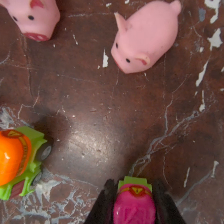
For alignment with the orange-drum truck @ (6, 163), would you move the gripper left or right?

Left

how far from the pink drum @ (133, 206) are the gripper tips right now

2.0 cm

